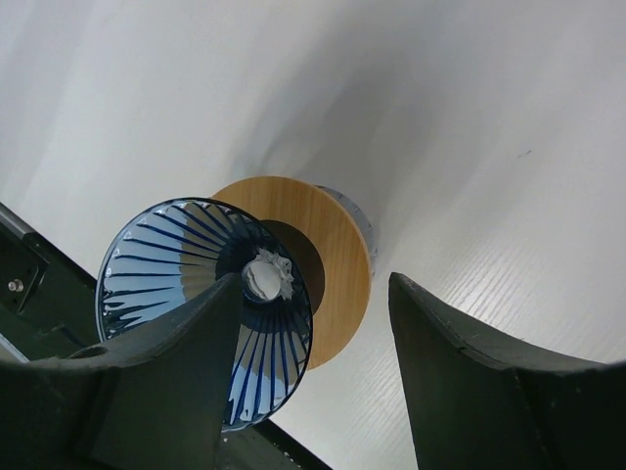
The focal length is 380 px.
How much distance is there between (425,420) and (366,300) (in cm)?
11.9

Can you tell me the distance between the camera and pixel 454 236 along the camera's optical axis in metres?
0.299

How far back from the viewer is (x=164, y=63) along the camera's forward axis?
349 millimetres

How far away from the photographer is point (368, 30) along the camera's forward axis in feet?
0.986

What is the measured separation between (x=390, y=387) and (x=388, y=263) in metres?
0.106

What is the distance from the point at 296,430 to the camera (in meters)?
0.351

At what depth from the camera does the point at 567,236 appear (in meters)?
0.278

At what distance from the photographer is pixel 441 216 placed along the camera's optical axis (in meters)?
0.300

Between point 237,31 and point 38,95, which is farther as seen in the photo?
point 38,95

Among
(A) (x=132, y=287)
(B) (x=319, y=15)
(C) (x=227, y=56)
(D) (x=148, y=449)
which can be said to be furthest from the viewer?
(C) (x=227, y=56)

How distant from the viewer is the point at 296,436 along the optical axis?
35.2 centimetres

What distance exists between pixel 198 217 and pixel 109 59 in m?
0.299

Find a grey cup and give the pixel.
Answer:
[361, 217]

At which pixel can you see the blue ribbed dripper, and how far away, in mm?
[201, 257], 192 mm

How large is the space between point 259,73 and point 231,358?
270mm

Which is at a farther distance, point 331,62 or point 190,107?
point 190,107

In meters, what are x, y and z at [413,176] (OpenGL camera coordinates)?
(0.076, 0.048, -0.302)

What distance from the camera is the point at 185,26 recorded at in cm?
34.0

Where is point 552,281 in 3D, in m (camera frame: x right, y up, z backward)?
(0.176, -0.033, -0.284)
